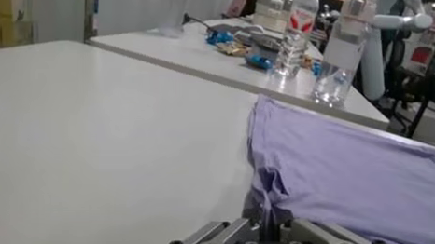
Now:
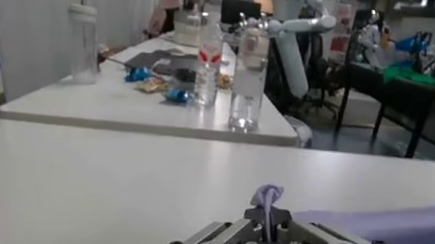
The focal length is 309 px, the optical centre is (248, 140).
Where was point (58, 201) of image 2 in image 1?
[136, 121]
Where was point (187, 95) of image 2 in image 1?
[269, 62]
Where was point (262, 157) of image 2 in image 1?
[351, 132]
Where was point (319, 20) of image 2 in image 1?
[413, 19]
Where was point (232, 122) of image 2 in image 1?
[317, 94]
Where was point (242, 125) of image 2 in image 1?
[326, 99]
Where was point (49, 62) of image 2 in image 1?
[133, 29]
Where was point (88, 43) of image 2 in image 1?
out of view
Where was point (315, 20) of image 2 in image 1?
[407, 18]
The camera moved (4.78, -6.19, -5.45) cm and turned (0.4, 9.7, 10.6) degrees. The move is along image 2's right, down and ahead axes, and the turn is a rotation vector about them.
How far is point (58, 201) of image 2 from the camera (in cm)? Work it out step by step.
In image 1: (136, 121)
Lens distortion: small
Without the rotation = (136, 121) rotated by (-0.4, -9.7, -10.6) degrees = (71, 149)
Disparity in y = 149 - 201 = -52 px
Pixels from centre = 149 - 140 = 9 px
Depth = (focal length * move down - pixels from centre * move ahead) / disparity = (309 * (-6.19) - 9 * (-5.45)) / (-52) = (-1912.71 - (-49.05)) / (-52) = -1863.66 / (-52) = 35.8 cm
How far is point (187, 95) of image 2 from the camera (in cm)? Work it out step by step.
In image 1: (269, 62)
Lens distortion: small
Without the rotation = (269, 62) rotated by (-0.4, -9.7, -10.6) degrees = (202, 66)
Disparity in y = 66 - 95 = -29 px
Pixels from centre = 66 - 140 = -74 px
Depth = (focal length * move down - pixels from centre * move ahead) / disparity = (309 * (-6.19) - (-74) * (-5.45)) / (-29) = (-1912.71 - 403.3) / (-29) = -2316.01 / (-29) = 79.9 cm
